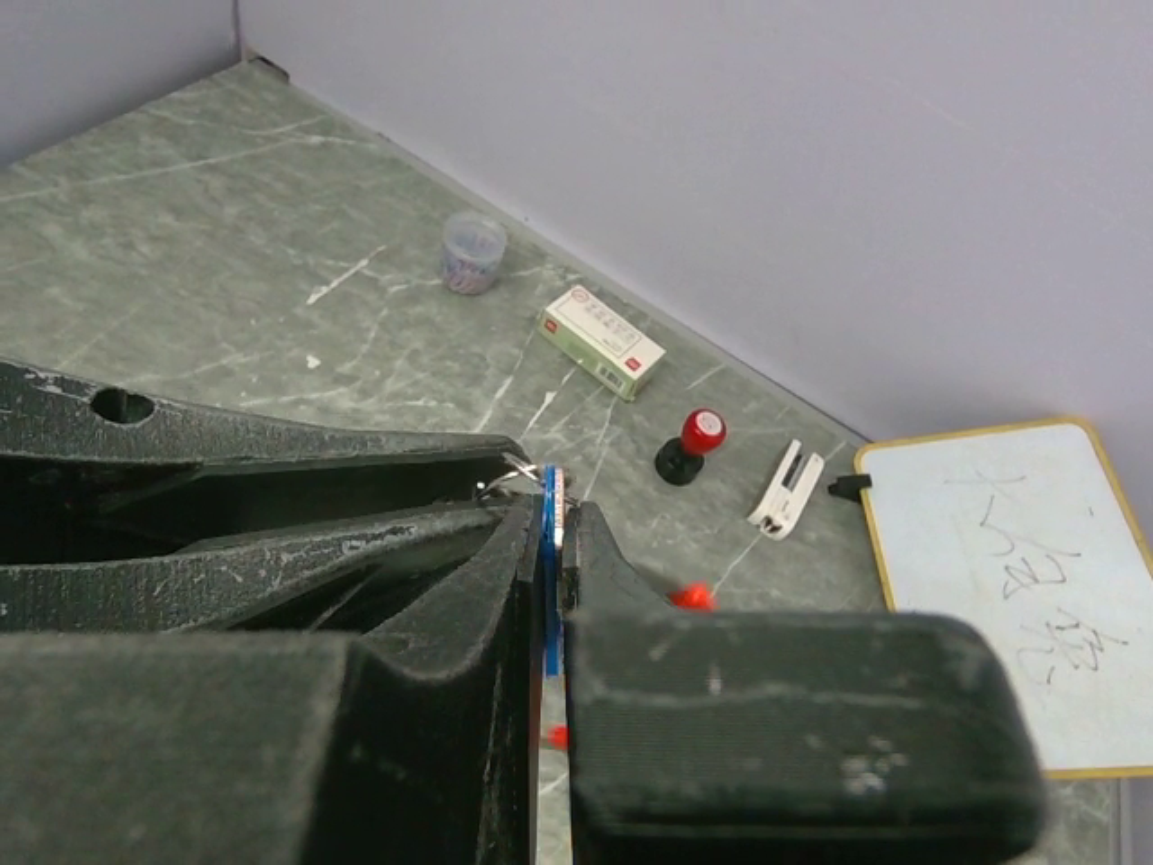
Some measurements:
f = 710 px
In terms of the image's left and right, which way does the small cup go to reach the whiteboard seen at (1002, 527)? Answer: right
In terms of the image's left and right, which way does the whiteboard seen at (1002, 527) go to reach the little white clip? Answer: left
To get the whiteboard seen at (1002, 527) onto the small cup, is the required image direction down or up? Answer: up
